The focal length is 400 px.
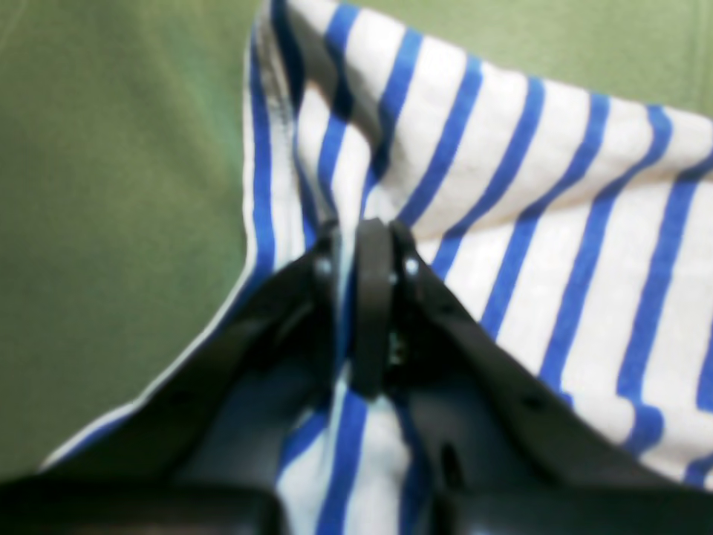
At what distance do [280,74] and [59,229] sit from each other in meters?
0.089

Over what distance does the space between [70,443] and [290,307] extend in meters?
0.085

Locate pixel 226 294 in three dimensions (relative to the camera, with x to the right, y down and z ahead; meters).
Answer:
(-0.039, 0.008, 0.120)

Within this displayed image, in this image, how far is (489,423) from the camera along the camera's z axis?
6.4cm

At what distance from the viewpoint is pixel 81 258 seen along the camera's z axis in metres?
0.129

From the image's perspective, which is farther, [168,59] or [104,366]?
[168,59]

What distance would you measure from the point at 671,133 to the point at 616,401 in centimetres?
7.7

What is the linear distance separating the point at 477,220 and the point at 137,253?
4.19 inches

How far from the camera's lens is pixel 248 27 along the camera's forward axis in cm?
14.8

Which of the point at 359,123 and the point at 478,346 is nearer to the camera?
the point at 478,346

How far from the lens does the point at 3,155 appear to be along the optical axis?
0.143 metres

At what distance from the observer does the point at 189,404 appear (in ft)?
0.198

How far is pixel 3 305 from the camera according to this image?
127 mm

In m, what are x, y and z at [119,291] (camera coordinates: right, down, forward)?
(-0.074, 0.008, 0.125)

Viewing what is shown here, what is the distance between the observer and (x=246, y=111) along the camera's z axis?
0.438ft

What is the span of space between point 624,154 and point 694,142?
0.019 m

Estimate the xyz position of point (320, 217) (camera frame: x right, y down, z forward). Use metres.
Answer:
(-0.010, -0.014, 0.116)

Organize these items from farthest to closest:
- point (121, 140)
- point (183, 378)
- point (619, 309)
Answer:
point (121, 140) > point (619, 309) > point (183, 378)

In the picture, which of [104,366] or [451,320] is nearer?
[451,320]

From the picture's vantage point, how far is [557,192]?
0.119m

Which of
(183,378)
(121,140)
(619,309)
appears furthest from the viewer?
(121,140)

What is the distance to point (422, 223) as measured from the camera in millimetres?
118

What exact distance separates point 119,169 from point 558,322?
0.148m
